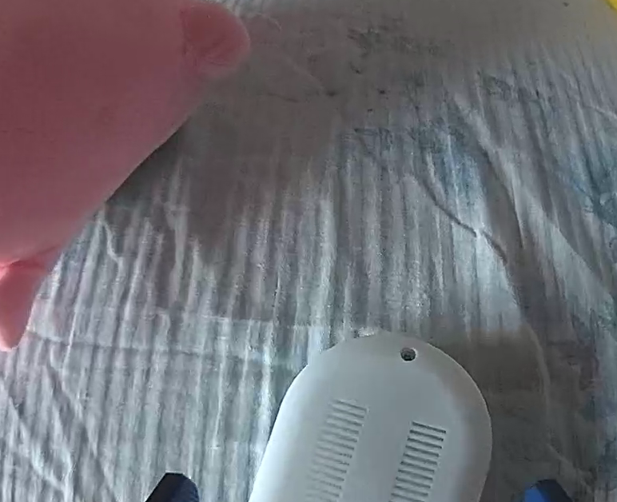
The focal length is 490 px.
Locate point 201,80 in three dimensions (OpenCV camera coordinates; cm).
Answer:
(-4.3, -7.0, 18.7)

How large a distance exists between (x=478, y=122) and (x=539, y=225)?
0.057 metres

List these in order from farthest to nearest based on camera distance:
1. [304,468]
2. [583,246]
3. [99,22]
[583,246] → [99,22] → [304,468]

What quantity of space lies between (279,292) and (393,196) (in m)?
0.059

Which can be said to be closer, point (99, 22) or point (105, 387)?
point (99, 22)

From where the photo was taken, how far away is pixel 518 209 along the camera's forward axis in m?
0.184

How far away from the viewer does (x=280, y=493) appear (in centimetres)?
12.4

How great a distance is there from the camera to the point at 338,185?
199 millimetres

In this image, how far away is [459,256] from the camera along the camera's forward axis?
17.8 centimetres

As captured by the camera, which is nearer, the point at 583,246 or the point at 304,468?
the point at 304,468

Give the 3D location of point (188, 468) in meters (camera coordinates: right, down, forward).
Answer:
(-0.043, 0.073, 0.154)

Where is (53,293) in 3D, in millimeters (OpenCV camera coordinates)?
(-112, 14, 196)

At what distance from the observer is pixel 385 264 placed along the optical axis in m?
0.180

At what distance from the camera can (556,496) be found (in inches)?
3.54

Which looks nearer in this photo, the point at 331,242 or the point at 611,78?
the point at 331,242

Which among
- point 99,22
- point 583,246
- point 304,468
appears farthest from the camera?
point 583,246

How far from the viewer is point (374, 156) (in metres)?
0.204

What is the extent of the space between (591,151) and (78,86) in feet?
0.684

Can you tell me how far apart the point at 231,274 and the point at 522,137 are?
0.451ft

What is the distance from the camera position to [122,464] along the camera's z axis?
0.158 m

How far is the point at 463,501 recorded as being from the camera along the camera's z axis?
118 mm

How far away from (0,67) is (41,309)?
0.109 m
